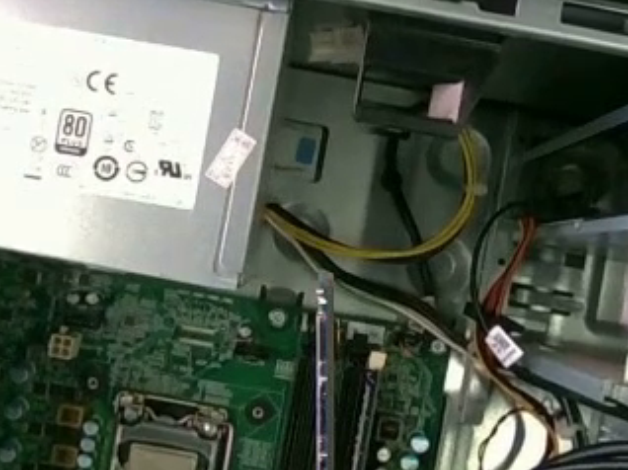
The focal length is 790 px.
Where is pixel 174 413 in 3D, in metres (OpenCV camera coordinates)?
(-0.062, 0.079, 0.343)

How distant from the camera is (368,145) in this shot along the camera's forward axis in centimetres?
36.4

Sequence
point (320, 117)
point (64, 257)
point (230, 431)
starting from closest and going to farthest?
point (64, 257) < point (230, 431) < point (320, 117)

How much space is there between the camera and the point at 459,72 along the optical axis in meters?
0.21

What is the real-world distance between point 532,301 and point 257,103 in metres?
0.20

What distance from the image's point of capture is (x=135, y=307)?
34.7cm

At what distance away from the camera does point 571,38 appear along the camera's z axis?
20.7 cm

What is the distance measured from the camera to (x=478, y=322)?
1.071ft

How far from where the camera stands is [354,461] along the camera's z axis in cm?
33.1

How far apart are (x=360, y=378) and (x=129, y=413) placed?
0.338ft

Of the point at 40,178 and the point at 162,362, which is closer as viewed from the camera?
the point at 40,178

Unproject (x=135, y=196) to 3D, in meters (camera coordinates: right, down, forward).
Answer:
(-0.048, -0.010, 0.208)

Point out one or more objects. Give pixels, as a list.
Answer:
- ram (324,382)

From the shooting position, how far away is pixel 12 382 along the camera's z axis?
0.33m

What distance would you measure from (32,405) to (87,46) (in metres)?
0.20

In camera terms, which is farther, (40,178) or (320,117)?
(320,117)

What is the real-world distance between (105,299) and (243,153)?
0.16 meters

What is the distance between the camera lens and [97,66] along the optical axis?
0.684 ft
